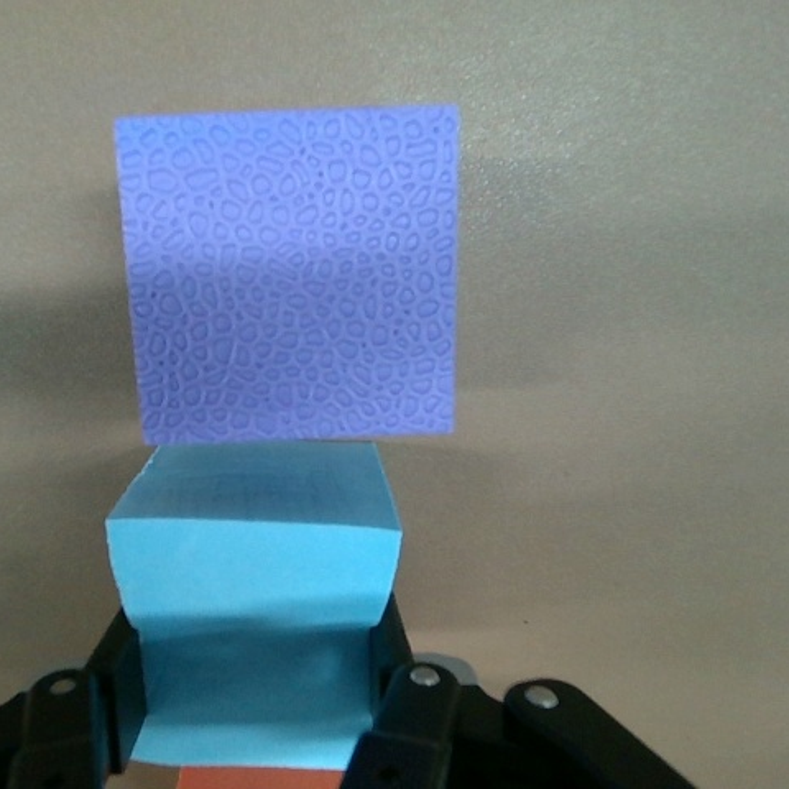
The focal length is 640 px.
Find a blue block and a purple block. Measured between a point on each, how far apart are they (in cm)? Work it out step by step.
Blue block: at (253, 551), depth: about 13.3 cm
Purple block: at (290, 237), depth: about 11.2 cm
Difference in the image plane: about 6.1 cm
Depth difference = 13.3 - 11.2 = 2.1 cm
Distance = sqrt(difference in the image plane^2 + depth difference^2) = sqrt(6.1^2 + 2.1^2) = 6.5 cm
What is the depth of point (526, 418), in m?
0.186
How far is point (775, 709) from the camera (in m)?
0.213
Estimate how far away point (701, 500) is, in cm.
19.4
